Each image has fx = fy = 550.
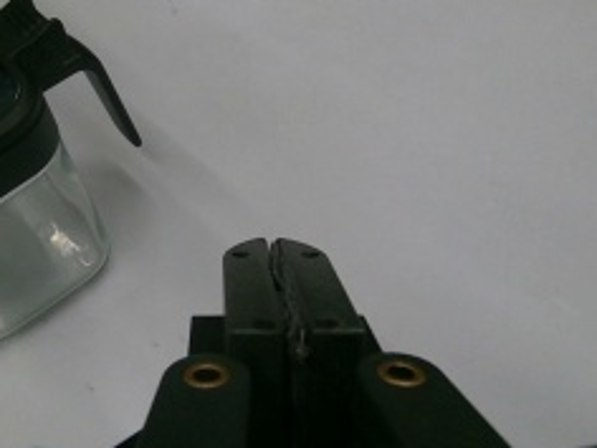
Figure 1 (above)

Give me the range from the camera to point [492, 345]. about 0.200 m
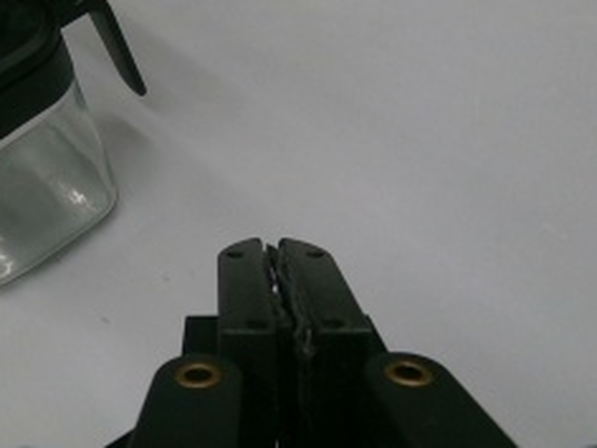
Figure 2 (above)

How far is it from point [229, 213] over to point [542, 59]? about 0.169 m
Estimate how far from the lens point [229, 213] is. about 0.222 m
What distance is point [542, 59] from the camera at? about 0.278 m
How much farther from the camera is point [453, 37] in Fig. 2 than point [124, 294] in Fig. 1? 0.080 m
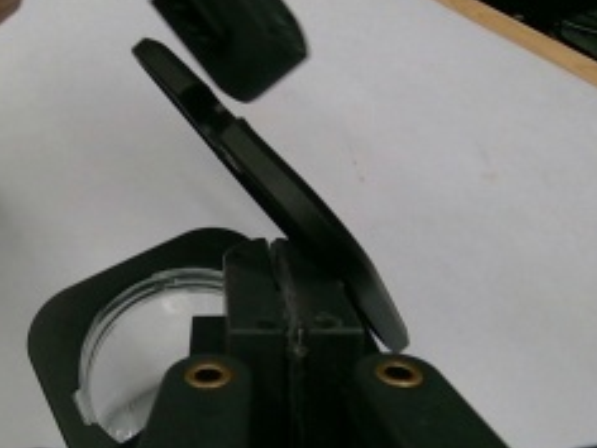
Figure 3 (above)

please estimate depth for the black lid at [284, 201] about 0.097 m
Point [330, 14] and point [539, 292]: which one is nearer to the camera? point [539, 292]
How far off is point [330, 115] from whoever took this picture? about 0.342 m
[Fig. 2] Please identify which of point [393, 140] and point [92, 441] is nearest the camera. point [92, 441]
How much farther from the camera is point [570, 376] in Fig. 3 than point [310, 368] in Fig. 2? 0.168 m
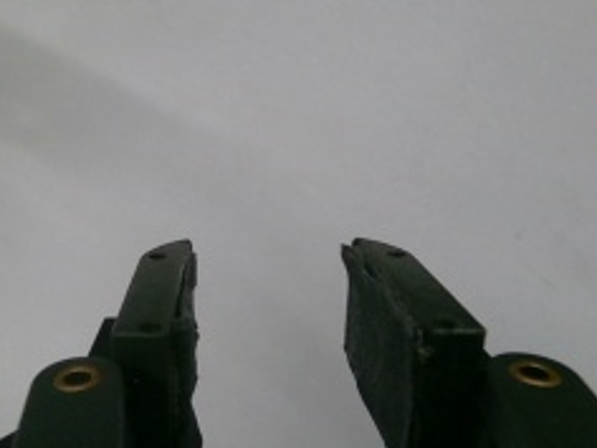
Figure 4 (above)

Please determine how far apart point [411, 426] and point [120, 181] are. about 0.170 m
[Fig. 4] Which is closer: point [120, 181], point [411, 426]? point [411, 426]
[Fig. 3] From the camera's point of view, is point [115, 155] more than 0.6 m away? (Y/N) N
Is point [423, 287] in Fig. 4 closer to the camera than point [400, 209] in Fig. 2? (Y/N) Y
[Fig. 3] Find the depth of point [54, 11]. about 0.393 m
